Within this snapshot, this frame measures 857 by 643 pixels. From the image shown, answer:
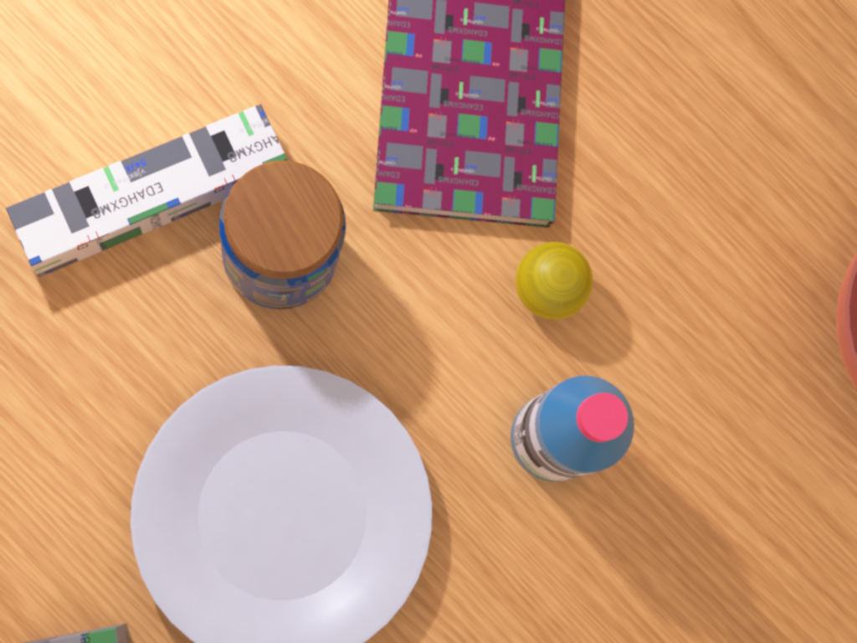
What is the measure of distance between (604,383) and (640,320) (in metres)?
0.137

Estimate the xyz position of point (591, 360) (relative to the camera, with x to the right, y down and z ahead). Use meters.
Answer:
(0.122, 0.029, 0.992)

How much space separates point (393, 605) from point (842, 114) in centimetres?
52.3

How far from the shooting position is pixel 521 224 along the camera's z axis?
100.3 centimetres

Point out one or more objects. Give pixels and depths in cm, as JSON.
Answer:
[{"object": "plate", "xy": [281, 511], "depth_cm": 93.9}, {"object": "bottle", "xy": [572, 429], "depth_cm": 85.4}]

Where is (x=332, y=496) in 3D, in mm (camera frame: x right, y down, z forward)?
(-68, 124, 945)

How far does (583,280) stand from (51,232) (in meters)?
0.375

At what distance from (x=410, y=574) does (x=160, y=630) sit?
17.7 centimetres

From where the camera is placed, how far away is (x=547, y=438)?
2.855ft

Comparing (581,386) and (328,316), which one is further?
(328,316)

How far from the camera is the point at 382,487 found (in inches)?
37.24

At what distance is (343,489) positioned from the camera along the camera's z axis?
947 mm

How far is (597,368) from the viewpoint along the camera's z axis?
992mm

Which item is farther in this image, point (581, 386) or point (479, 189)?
point (479, 189)

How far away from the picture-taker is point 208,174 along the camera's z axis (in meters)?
0.941

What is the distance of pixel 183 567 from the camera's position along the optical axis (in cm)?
91.6

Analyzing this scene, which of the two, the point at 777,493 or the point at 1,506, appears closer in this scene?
the point at 1,506

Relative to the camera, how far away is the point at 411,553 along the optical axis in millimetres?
930
